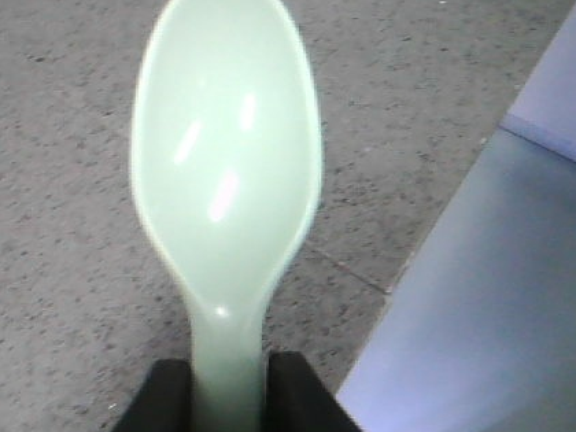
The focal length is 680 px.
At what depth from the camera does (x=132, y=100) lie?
0.355 meters

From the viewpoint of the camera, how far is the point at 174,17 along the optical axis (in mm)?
113

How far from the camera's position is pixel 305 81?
0.117 meters

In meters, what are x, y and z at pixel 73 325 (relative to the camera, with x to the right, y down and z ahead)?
(-0.097, 0.050, 0.302)

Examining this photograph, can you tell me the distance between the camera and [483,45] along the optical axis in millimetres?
380

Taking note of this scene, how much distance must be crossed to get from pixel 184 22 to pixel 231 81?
0.49 inches

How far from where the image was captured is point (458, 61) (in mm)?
375

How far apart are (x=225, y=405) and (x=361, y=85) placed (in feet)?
0.916

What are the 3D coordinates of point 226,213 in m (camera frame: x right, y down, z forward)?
(-0.011, 0.000, 0.119)

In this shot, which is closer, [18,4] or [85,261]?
[85,261]

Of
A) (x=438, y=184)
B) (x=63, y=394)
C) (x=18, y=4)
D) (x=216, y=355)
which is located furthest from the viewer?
(x=18, y=4)

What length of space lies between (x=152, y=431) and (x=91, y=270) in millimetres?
237

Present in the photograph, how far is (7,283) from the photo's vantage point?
12.17 inches

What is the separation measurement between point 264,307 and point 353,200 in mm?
223

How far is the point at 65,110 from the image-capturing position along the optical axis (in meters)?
0.349

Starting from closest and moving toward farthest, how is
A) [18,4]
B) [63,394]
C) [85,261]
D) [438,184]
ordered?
[63,394] < [85,261] < [438,184] < [18,4]

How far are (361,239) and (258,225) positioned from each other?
212 mm

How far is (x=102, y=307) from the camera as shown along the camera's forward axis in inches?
12.04

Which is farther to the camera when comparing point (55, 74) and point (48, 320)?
point (55, 74)

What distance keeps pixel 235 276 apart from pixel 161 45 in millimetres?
41

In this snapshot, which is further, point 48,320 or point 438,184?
point 438,184

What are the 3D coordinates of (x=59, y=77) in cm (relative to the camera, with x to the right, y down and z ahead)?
(-12.2, -7.4, 35.7)

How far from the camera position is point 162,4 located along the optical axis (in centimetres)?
38.6
